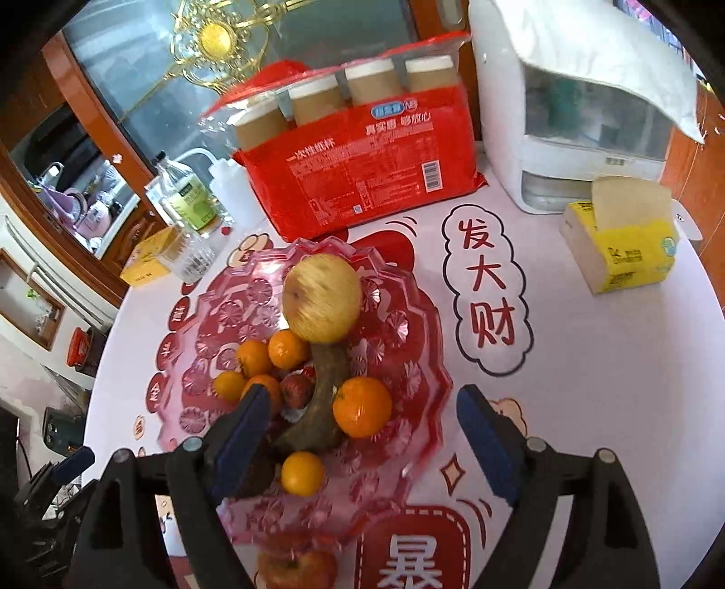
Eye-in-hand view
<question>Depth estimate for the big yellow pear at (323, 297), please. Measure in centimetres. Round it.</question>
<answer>21 cm.</answer>
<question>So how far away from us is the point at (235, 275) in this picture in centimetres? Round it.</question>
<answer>28 cm.</answer>
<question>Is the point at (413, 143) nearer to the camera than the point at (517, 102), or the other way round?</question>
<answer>The point at (517, 102).</answer>
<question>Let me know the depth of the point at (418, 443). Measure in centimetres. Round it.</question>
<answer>15 cm.</answer>
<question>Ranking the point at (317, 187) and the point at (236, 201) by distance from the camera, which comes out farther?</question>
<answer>The point at (236, 201).</answer>
